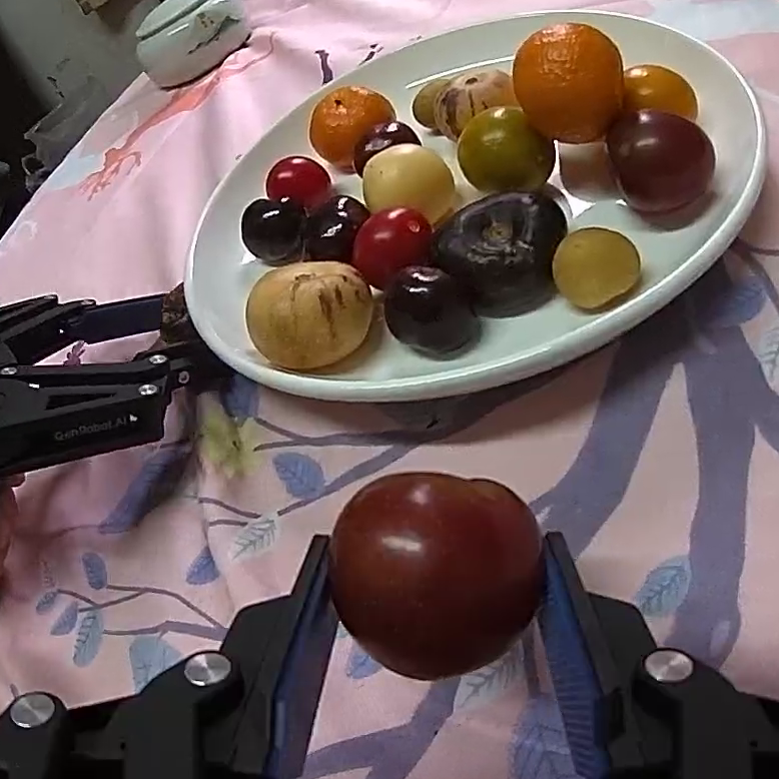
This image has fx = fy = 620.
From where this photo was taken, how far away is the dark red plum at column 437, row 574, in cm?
Around 10 centimeters.

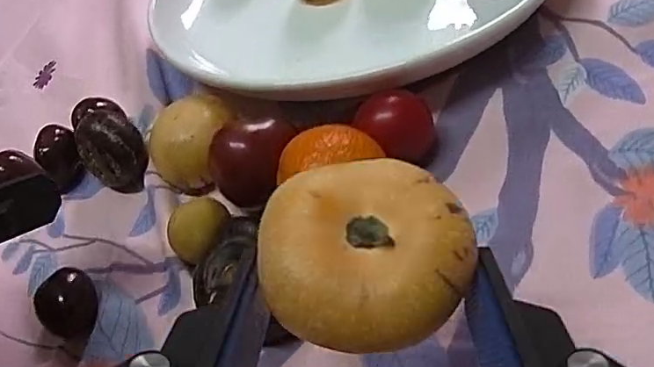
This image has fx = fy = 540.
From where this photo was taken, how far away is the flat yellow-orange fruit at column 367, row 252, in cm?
Around 10 centimeters.

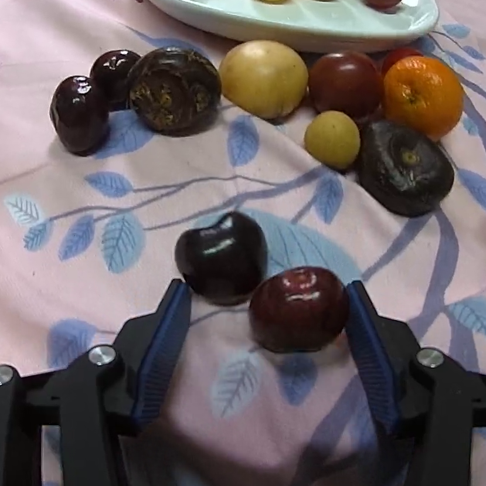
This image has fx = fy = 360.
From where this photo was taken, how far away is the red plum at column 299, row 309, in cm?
Around 10 centimeters.

